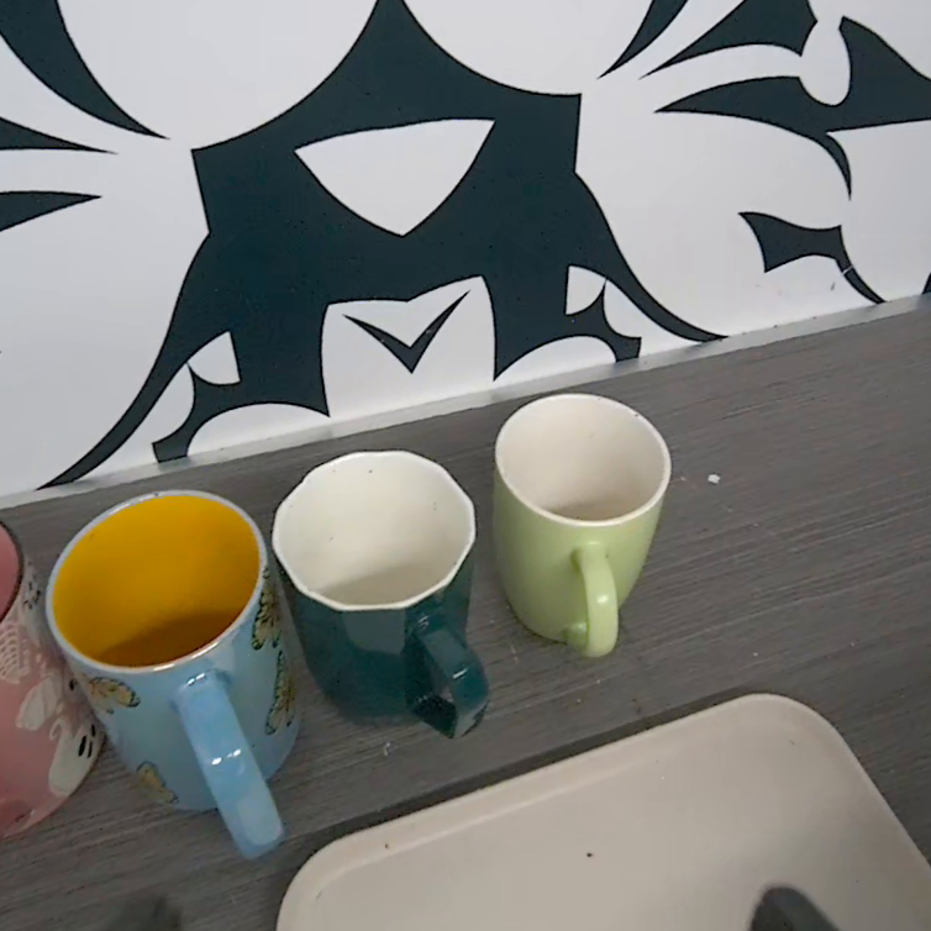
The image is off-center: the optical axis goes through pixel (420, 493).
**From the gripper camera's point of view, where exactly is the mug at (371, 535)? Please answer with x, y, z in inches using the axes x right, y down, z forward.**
-1.6, 1.1, 15.4

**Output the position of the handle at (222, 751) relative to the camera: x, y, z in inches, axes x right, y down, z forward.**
-3.3, 3.7, 11.6

